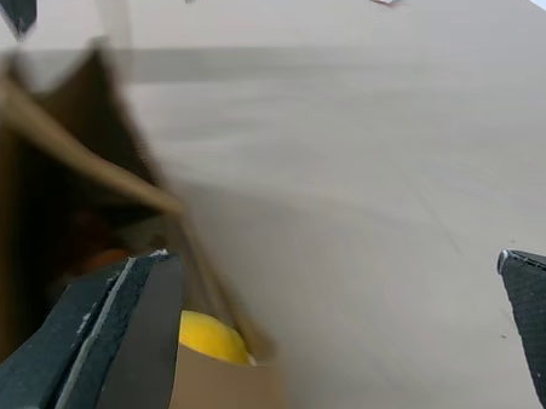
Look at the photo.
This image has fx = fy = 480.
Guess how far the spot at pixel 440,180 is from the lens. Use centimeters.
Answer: about 37.7cm
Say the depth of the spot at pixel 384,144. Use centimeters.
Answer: about 40.7cm
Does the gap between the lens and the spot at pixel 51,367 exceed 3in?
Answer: no
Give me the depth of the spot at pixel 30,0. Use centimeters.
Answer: about 25.3cm
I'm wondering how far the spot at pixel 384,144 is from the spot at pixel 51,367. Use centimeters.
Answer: about 37.5cm
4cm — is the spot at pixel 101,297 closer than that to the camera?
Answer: no
